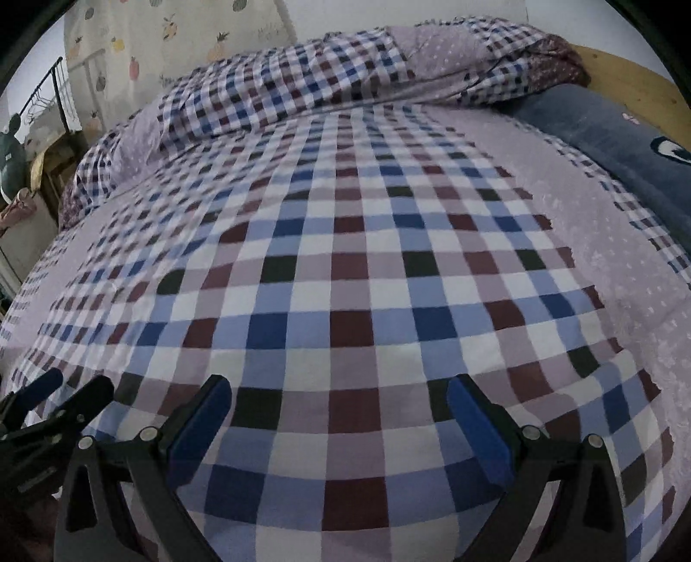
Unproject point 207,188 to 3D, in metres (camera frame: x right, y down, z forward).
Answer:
(-0.194, -0.163, 0.329)

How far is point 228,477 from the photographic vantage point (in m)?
0.095

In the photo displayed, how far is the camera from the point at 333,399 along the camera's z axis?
0.124 meters

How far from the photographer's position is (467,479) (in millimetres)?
85

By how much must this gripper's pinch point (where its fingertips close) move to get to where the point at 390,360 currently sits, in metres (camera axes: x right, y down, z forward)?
(0.025, -0.006, 0.006)

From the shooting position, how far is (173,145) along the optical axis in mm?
502

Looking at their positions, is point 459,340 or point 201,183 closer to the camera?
point 459,340

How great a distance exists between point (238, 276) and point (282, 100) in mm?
551

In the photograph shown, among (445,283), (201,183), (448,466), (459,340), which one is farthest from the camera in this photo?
(201,183)

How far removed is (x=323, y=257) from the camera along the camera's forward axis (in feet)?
0.610

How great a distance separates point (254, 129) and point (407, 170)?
0.468 meters

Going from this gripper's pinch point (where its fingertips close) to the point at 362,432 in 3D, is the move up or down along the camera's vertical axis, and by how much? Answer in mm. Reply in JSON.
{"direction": "down", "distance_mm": 23}

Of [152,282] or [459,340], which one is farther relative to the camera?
[152,282]

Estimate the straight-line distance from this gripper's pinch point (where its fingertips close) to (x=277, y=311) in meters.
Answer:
0.059

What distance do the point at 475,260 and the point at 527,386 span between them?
0.098 metres

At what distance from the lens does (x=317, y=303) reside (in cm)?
16.1

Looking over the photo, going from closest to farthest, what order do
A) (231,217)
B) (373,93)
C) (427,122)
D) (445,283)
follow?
(445,283) → (231,217) → (427,122) → (373,93)

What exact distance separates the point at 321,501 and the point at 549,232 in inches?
10.52

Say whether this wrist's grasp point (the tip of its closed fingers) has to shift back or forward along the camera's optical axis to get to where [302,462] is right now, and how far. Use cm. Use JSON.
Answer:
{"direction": "back", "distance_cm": 2.8}

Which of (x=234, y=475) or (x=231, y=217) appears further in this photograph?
(x=231, y=217)

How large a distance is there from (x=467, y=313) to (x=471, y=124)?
1.585 feet

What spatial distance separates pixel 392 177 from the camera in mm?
256

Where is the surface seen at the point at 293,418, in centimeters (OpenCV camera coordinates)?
(-2.3, 5.6, 11.8)

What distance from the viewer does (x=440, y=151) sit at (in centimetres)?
30.1

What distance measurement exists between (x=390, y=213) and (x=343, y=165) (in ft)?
0.376

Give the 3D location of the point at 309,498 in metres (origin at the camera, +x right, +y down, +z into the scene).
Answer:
(-0.013, 0.081, 0.088)

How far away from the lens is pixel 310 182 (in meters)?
0.261
